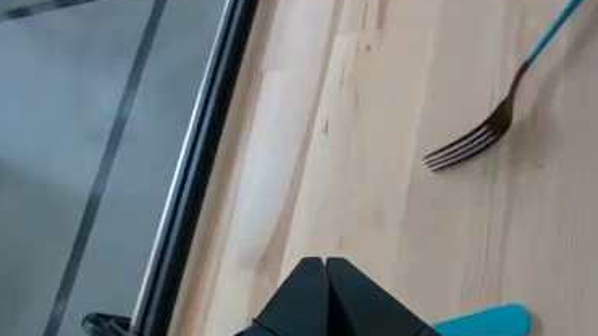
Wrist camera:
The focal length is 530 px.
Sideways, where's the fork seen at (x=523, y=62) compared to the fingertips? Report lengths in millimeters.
right 151 mm
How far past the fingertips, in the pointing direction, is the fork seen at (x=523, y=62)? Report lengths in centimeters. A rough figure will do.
around 27 cm
